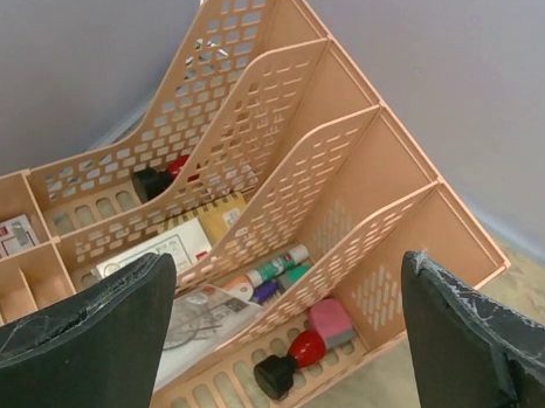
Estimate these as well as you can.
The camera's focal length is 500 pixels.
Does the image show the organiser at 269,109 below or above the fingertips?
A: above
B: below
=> A
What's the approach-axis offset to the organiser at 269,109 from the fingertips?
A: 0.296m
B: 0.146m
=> A
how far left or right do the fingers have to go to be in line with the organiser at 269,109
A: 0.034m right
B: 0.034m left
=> B
